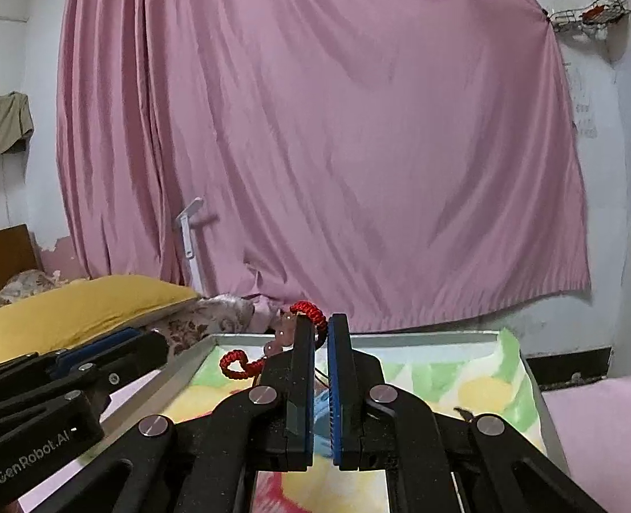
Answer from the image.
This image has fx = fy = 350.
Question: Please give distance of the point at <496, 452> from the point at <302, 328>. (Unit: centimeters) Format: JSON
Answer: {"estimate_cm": 7.2}

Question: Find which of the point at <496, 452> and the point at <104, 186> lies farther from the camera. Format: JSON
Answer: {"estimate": "point at <104, 186>"}

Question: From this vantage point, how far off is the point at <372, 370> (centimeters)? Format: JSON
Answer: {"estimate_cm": 9.4}

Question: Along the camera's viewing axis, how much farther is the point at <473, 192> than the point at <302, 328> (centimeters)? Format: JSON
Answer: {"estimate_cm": 95.8}

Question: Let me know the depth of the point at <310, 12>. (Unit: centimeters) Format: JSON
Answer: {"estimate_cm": 105.6}

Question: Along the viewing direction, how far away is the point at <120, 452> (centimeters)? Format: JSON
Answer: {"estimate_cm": 5.7}

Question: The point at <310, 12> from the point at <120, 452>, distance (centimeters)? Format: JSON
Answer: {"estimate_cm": 136.2}

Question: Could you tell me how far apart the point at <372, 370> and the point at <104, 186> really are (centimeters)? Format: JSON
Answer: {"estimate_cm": 187.8}

